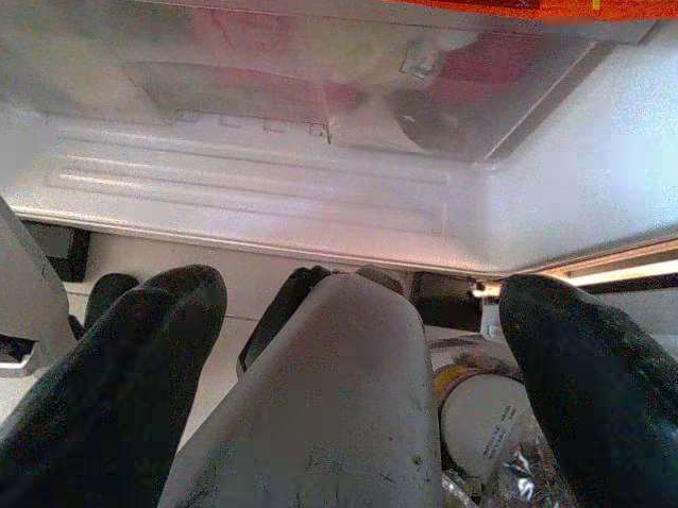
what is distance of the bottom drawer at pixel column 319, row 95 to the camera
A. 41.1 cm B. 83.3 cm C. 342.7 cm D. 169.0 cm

A. 41.1 cm

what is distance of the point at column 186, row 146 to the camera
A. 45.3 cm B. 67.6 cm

A. 45.3 cm

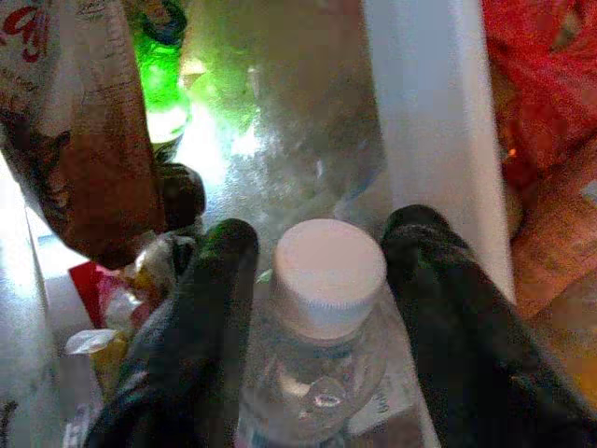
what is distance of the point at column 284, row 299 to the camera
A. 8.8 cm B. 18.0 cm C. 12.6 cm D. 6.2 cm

A. 8.8 cm

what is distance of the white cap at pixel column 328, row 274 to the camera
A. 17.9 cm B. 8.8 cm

B. 8.8 cm

